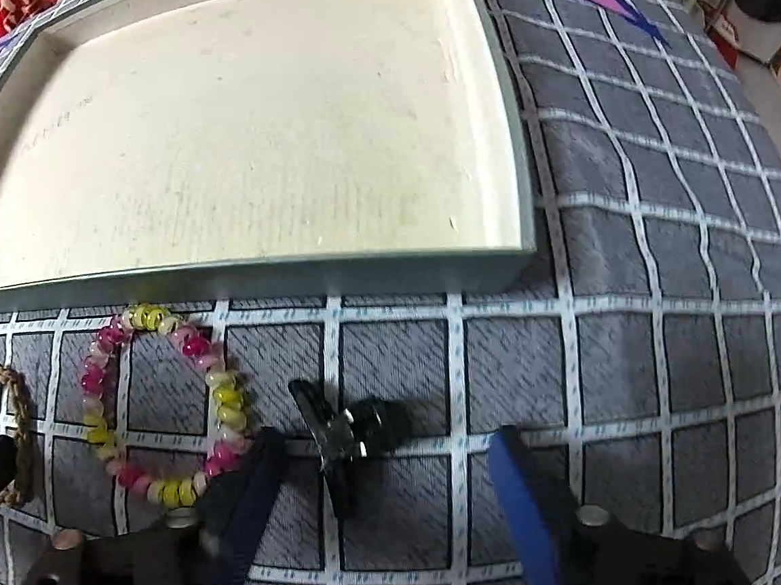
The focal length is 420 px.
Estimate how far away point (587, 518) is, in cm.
7.3
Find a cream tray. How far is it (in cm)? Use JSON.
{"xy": [285, 116], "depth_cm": 15.4}
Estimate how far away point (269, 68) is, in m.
0.162
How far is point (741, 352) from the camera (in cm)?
13.0
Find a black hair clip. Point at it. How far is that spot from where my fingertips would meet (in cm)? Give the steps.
Where the fingertips would meet: at (389, 445), depth: about 12.9 cm
Black hair clip: at (371, 426), depth: about 12.0 cm
Ahead = object depth - fingertip depth = 12.0 - 12.9 = -0.9 cm
Right of the fingertips: about -0.5 cm
Down from the fingertips: about -0.9 cm
Straight-line distance = sqrt(ahead^2 + right^2 + down^2) = sqrt((-0.9)^2 + (-0.5)^2 + (-0.9)^2) = 1.4 cm
